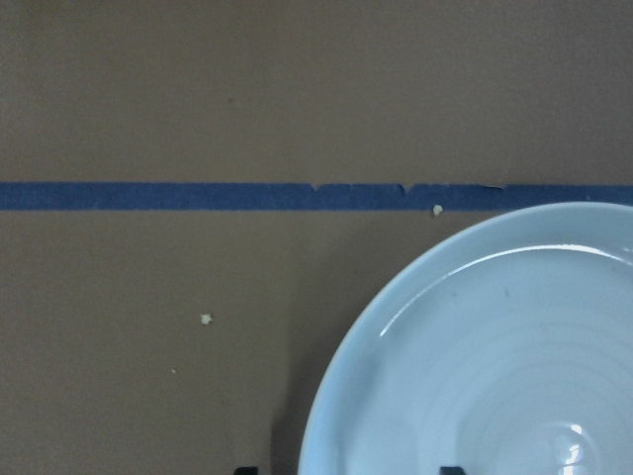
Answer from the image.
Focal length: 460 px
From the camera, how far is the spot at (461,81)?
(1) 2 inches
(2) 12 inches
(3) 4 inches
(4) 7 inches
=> 4
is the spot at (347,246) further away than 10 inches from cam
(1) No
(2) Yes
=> 1
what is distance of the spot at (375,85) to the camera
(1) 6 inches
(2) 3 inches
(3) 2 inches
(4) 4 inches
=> 1
